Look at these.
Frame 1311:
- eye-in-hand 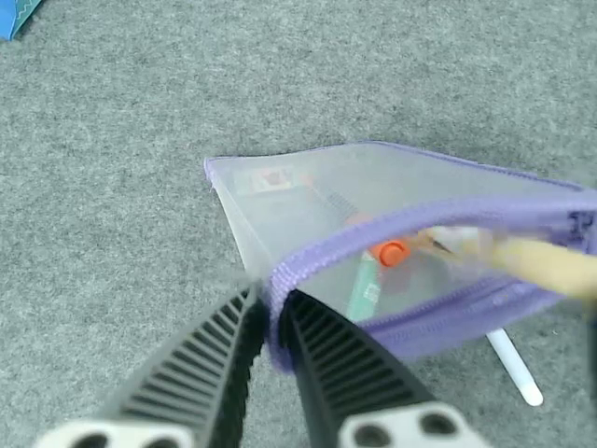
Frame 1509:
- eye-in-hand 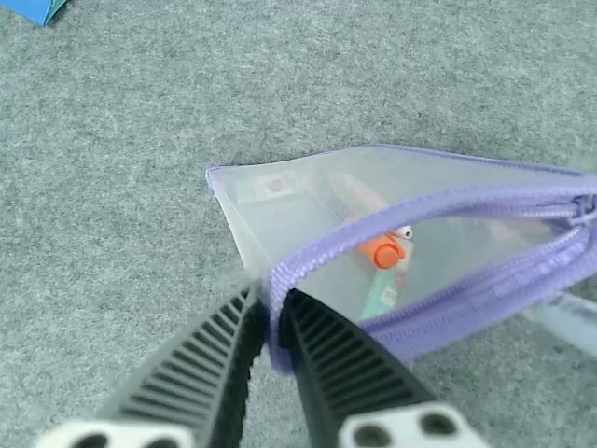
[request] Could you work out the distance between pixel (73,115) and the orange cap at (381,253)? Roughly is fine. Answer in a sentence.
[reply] Between pixel (73,115) and the orange cap at (381,253), the distance is 25 cm.
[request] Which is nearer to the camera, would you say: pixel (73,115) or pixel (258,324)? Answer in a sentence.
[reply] Between pixel (73,115) and pixel (258,324), the one that comes first in depth is pixel (258,324).
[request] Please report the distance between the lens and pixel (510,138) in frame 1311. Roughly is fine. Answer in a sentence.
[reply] By my estimate, pixel (510,138) in frame 1311 is 33 cm from the camera.
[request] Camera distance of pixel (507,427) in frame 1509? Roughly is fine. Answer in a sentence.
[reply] Measured from the camera, pixel (507,427) in frame 1509 is 29 cm away.
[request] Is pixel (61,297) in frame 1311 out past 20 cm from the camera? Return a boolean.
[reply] True
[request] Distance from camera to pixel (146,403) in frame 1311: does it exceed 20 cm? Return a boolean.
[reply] False
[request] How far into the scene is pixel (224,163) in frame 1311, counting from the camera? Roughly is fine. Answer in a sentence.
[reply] The distance between the lens and pixel (224,163) in frame 1311 is 31 cm.
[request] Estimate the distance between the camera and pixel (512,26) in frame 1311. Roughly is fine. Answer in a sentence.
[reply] Pixel (512,26) in frame 1311 lies at roughly 35 cm from the camera.
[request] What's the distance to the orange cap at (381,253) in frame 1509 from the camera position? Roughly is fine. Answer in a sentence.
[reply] Measured from the camera, the orange cap at (381,253) in frame 1509 is 29 cm away.
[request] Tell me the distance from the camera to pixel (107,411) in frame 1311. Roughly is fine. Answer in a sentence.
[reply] Seen from the camera, pixel (107,411) in frame 1311 lies at a depth of 8 cm.
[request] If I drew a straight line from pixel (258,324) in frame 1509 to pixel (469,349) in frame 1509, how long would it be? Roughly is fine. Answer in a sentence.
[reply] The distance from pixel (258,324) in frame 1509 to pixel (469,349) in frame 1509 is 23 cm.
